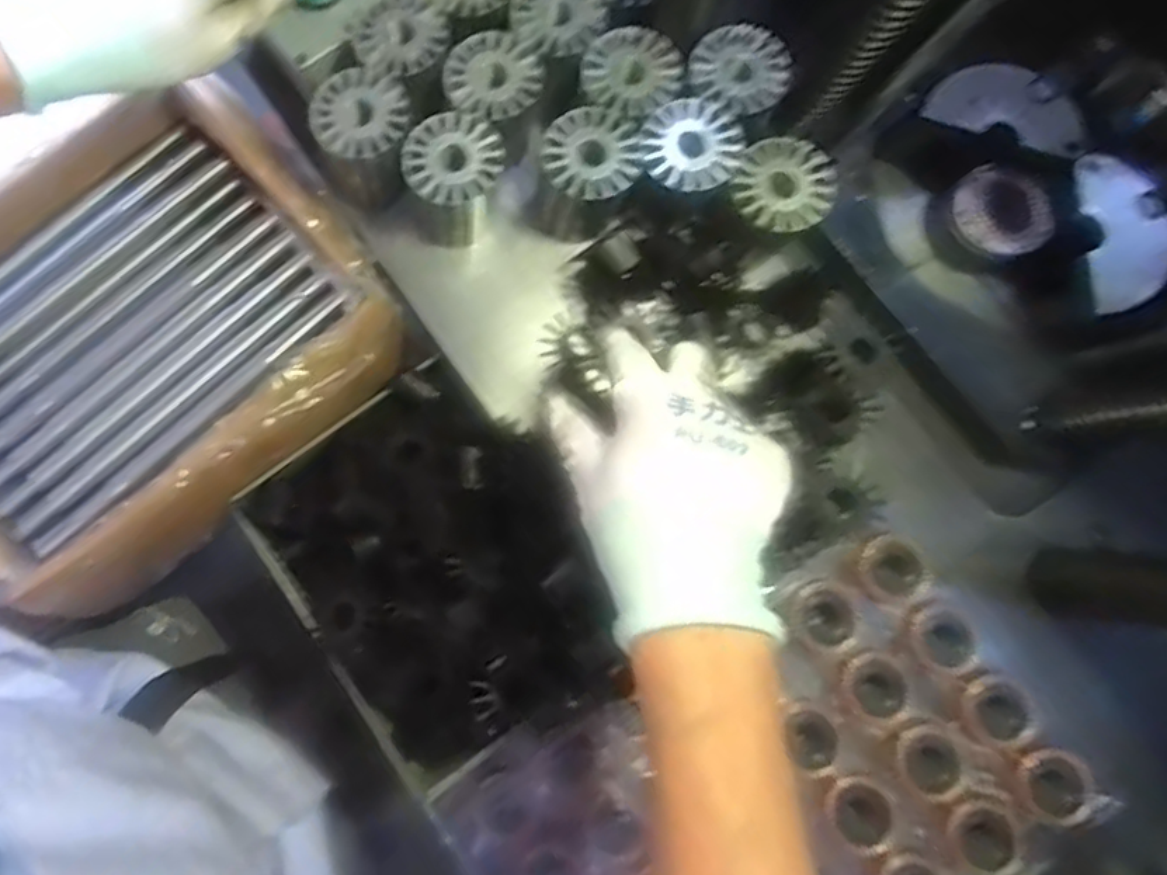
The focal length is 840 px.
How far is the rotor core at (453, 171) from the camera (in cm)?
49.1
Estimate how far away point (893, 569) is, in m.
0.45
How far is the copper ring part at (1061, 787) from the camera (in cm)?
43.4
